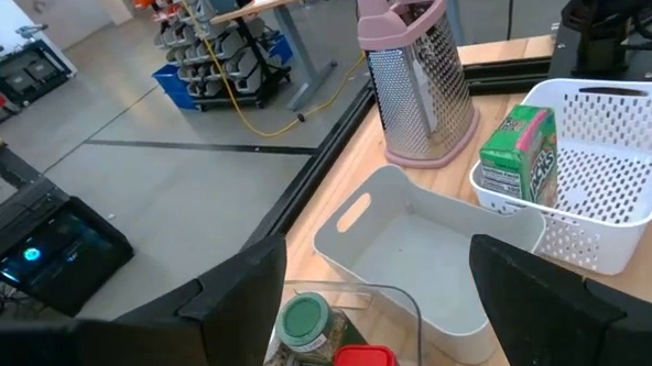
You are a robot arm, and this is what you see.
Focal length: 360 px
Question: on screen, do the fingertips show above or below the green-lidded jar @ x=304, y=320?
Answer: Above

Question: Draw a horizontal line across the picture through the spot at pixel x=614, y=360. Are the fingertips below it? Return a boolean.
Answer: False

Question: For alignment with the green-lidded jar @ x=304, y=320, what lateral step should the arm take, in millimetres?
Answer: 45 to the left

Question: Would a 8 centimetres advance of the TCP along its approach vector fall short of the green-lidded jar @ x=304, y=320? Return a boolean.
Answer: True

